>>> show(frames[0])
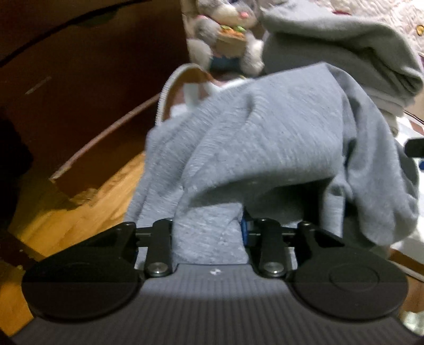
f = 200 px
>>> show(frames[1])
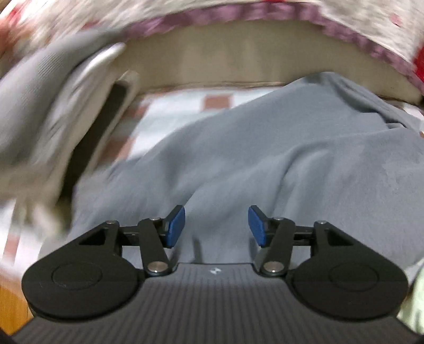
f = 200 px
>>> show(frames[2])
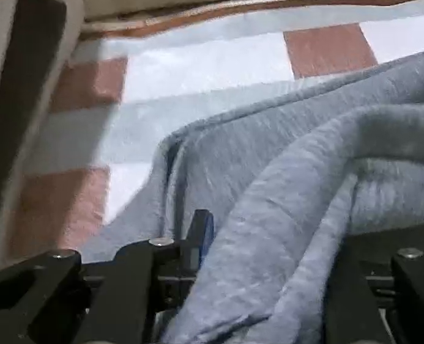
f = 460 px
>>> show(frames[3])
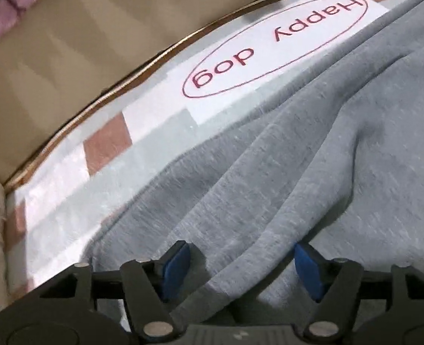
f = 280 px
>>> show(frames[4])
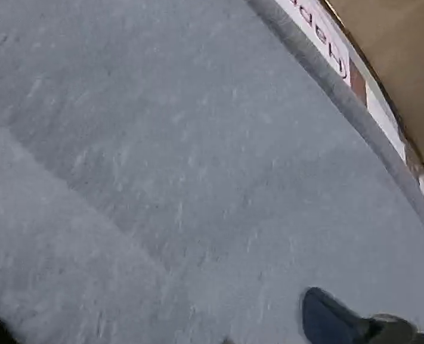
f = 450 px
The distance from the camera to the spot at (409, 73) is 580 millimeters.
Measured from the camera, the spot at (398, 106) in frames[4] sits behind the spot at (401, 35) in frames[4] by 92 millimeters.
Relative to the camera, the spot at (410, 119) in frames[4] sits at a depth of 643 millimeters.
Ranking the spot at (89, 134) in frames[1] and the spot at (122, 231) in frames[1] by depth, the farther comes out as the spot at (89, 134) in frames[1].
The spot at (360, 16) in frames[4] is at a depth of 528 millimeters.
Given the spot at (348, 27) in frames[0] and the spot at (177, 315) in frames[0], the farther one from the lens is the spot at (348, 27) in frames[0].
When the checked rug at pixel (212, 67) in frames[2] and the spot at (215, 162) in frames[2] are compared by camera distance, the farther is the checked rug at pixel (212, 67) in frames[2].
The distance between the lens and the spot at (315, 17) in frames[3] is 312 millimeters.
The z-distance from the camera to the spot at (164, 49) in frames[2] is 391 millimeters.
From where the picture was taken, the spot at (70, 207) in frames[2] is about 296 millimeters away.
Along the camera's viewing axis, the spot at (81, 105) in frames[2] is 360 millimeters out.
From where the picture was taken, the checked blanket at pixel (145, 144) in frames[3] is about 310 millimeters away.
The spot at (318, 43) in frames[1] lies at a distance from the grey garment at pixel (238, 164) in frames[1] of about 399 millimeters.
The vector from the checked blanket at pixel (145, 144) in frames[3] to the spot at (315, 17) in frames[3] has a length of 269 millimeters.
